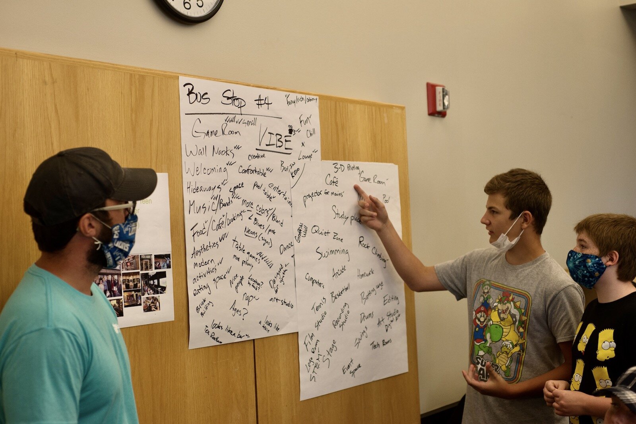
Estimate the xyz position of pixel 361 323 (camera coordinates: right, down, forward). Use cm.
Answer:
(19, 49, 221)

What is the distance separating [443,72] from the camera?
2.85 meters

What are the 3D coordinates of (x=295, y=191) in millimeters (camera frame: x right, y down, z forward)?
(-88, -81, 2004)

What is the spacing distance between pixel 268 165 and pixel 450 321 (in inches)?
59.8

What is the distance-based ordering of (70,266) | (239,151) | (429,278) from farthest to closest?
(429,278)
(239,151)
(70,266)

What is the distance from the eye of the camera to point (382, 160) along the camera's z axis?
233 centimetres

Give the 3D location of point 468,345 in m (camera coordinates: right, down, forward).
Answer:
(0.88, 0.78, 2.94)

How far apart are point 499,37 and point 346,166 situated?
5.59 feet

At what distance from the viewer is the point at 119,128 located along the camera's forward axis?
1569 mm

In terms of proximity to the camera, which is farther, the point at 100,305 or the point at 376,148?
the point at 376,148

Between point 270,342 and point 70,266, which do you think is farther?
point 270,342

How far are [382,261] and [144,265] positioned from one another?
110cm

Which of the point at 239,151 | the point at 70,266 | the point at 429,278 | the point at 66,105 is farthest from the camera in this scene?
the point at 429,278

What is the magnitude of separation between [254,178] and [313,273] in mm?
464

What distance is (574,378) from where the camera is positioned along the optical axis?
1.73 metres

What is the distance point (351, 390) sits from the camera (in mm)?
2148

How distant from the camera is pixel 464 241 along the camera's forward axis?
2.94 metres

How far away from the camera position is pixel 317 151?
209cm

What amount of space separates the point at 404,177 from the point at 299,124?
25.8 inches

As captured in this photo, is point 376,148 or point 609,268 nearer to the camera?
point 609,268

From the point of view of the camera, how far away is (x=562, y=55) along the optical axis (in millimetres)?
3703

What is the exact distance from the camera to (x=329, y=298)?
209cm

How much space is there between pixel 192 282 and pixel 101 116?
0.60 m
